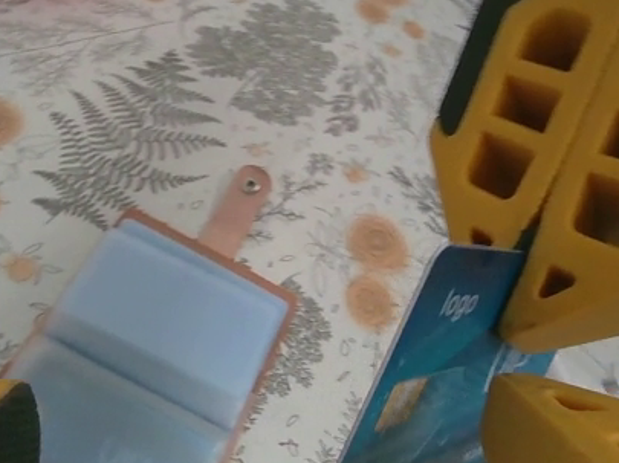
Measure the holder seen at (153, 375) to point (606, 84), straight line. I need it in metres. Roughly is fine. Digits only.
0.22

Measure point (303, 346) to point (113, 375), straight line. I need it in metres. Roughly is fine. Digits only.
0.10

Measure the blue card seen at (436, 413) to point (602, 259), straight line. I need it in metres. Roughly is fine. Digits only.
0.04

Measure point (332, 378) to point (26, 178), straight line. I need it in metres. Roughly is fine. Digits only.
0.19

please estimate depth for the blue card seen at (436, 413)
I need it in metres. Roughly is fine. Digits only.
0.11

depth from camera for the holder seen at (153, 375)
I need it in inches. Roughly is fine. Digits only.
10

